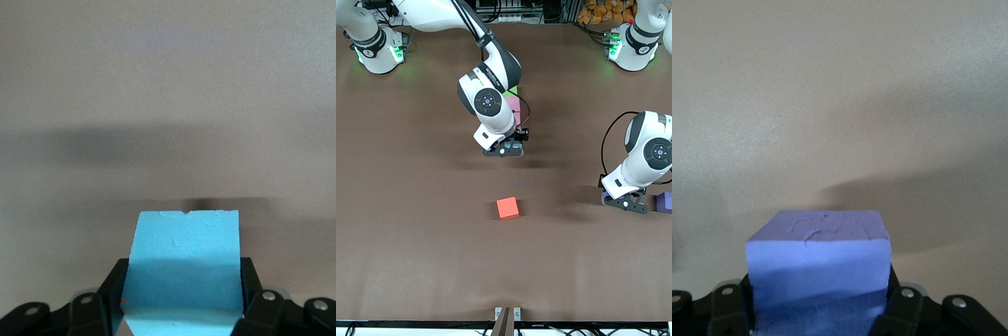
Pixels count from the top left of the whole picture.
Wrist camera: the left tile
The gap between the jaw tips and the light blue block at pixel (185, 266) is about 27 mm.
